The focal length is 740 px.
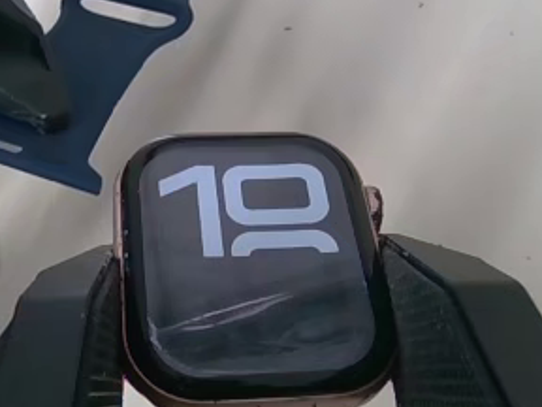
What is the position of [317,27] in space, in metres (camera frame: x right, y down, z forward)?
(0.013, -0.052, 0.221)

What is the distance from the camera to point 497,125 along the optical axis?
0.540 ft

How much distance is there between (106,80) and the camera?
0.120 meters

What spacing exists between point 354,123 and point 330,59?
0.025m

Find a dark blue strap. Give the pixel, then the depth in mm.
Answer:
[78, 80], 118 mm

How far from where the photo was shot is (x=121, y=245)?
0.097m

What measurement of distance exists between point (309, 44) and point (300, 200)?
0.128m

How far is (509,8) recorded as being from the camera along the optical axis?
0.564 feet

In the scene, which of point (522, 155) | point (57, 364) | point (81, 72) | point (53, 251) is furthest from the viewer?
point (53, 251)

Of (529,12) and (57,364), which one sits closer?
(57,364)

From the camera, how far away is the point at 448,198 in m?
0.167

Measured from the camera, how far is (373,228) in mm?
103

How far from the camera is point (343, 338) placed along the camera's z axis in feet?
0.300

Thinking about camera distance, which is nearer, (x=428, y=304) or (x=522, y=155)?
(x=428, y=304)

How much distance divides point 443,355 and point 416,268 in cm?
1.3

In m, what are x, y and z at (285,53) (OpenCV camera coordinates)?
(0.004, -0.045, 0.228)

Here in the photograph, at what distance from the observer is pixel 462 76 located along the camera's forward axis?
0.176 meters
